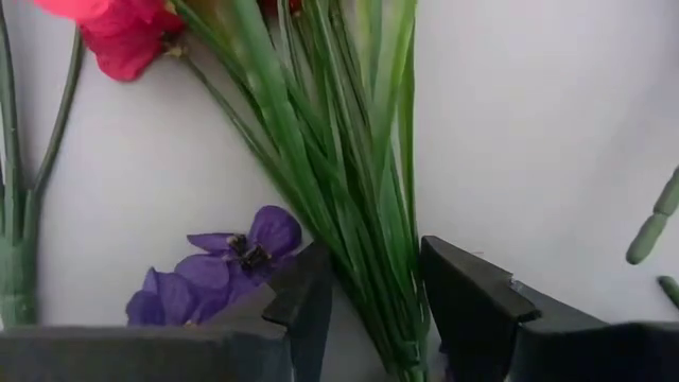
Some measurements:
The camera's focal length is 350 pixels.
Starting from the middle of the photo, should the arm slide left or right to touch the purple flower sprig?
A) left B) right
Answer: A
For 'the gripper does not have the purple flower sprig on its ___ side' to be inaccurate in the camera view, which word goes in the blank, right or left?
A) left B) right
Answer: A
